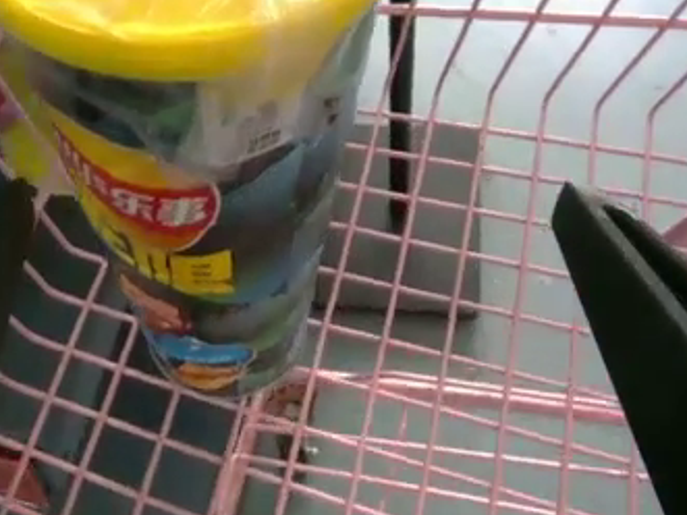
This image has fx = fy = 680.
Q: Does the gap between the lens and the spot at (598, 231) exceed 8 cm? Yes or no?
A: Yes
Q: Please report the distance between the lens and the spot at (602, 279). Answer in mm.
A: 110 mm
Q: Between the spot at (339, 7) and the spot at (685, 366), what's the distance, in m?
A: 0.062 m
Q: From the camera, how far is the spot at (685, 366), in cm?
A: 9.0 cm
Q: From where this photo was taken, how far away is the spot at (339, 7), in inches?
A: 3.5 in
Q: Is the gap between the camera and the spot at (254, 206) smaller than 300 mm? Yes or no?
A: Yes
